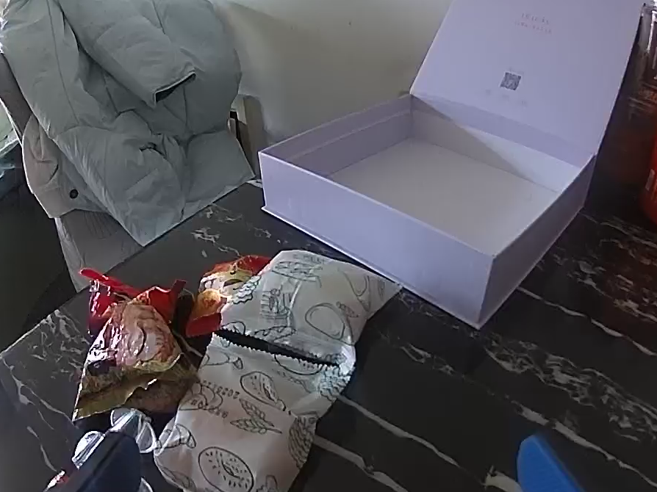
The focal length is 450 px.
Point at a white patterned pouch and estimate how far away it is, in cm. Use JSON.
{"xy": [237, 442], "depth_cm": 19.6}
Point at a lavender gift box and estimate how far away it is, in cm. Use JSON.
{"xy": [453, 183], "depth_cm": 42.6}
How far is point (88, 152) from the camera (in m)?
0.659
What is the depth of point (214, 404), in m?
0.209
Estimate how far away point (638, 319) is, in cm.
28.6
